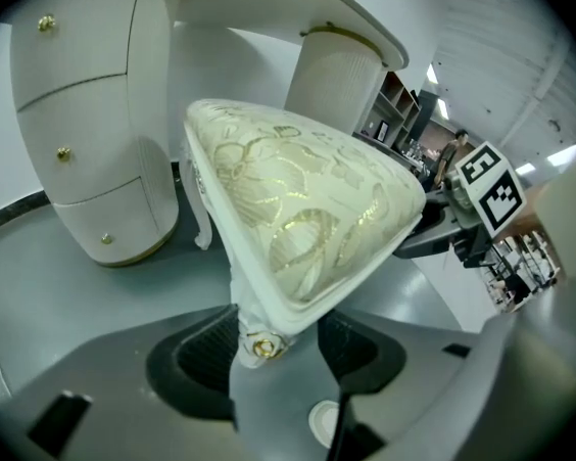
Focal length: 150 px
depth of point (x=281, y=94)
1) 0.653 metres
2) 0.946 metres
1
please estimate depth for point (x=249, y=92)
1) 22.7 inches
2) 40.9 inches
1
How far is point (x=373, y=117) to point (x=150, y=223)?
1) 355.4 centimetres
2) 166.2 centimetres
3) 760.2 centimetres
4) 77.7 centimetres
2
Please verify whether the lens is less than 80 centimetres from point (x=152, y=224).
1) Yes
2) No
1
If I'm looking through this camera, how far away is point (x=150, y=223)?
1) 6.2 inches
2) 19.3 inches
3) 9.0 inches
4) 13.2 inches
4
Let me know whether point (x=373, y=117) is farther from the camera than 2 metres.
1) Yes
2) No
2
